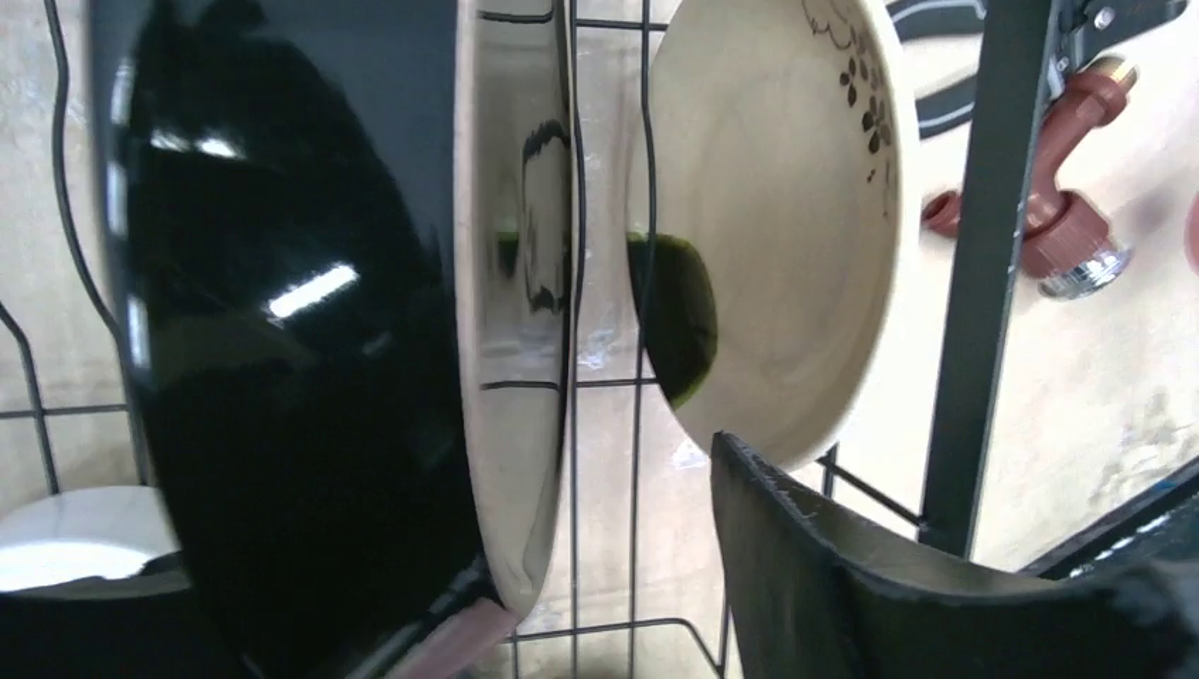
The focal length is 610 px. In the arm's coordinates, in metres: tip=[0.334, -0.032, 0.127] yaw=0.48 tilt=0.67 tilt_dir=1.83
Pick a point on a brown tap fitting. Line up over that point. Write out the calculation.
Brown tap fitting: pixel (1072, 255)
Going straight down, the gripper lands at: (540, 348)
Offset right in the image: about 0.233 m
Offset up in the image: about 0.042 m
Image right, in the arm's axes = (cos(yaw), sin(yaw)) = (cos(0.48), sin(0.48)) = (0.887, 0.462)
Image up, in the arm's axes = (-sin(yaw), cos(yaw)) = (-0.462, 0.887)
Move = offset right * image right + offset up * image up = 0.233 * (0.887, 0.462) + 0.042 * (-0.462, 0.887) = (0.187, 0.145) m
Goal = tip + move = (0.334, -0.032) + (0.187, 0.145) = (0.521, 0.113) m
Length of the move = sqrt(0.187^2 + 0.145^2) = 0.237 m
Lined up before the move (within 0.02 m)? 0.237 >= 0.02, so no
